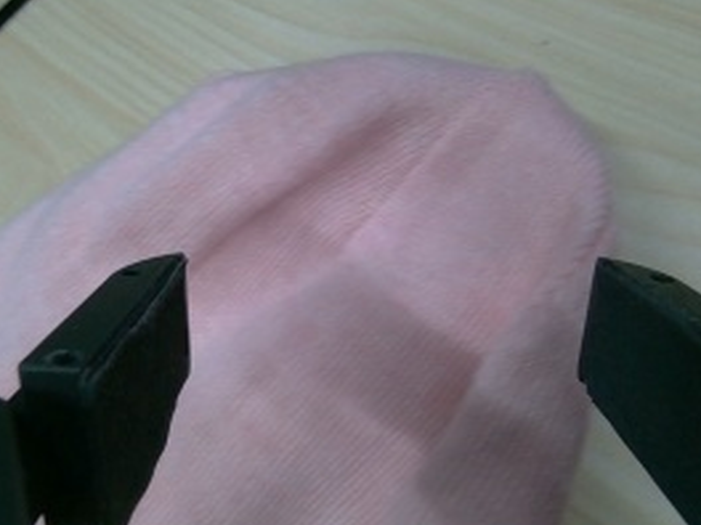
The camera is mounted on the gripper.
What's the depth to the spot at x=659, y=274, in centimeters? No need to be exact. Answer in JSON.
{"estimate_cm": 9}
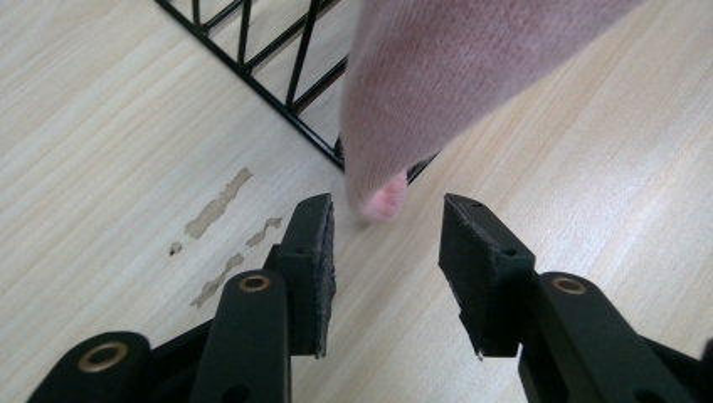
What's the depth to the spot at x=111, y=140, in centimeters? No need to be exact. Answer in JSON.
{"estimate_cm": 17}
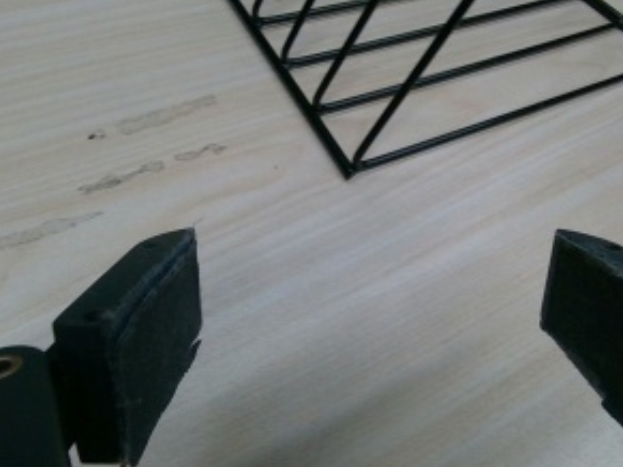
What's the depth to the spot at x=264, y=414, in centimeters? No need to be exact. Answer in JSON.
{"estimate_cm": 13}
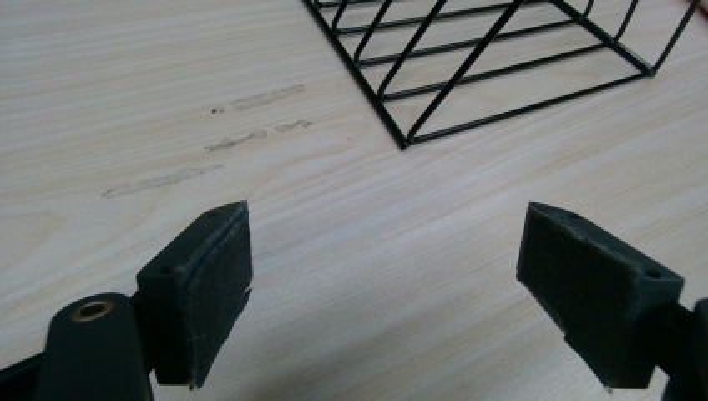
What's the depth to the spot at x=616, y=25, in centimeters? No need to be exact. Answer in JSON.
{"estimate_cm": 27}
